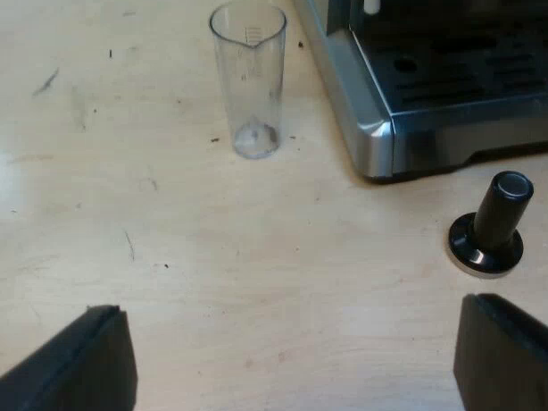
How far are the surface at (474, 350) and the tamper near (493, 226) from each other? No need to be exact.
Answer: Straight line: 26cm.
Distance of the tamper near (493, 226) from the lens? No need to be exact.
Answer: 35cm from the camera.
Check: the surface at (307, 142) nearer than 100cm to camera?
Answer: yep
